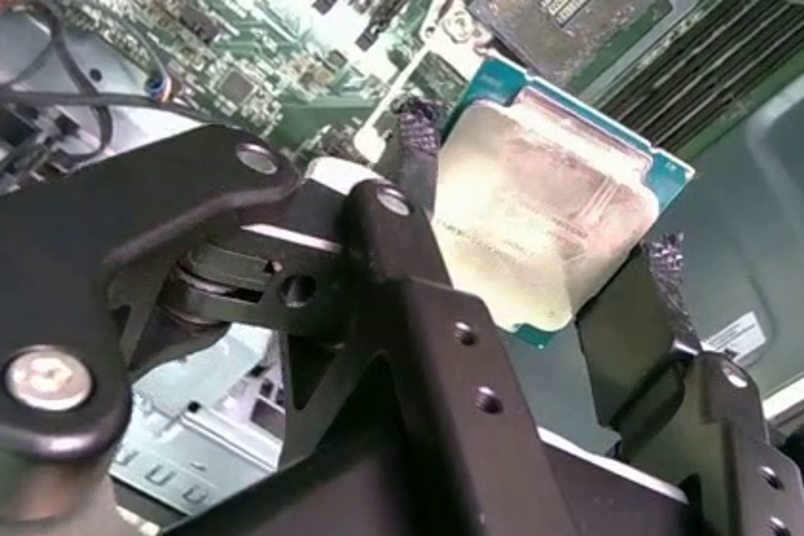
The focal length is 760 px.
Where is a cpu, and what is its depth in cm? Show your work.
Position in the image: (556, 242)
Opposite edges: (439, 152), (623, 262)
Size in pixels = sqrt((623 - 439)^2 + (262 - 152)^2) = 214 px
Actual size ≈ 4.1 cm
Distance from the camera = focal length * actual size / size in pixels = 760 * 4.1 / 214 = 14.6 cm
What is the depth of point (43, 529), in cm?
6.2
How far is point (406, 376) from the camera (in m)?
0.082
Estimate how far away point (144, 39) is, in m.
0.298
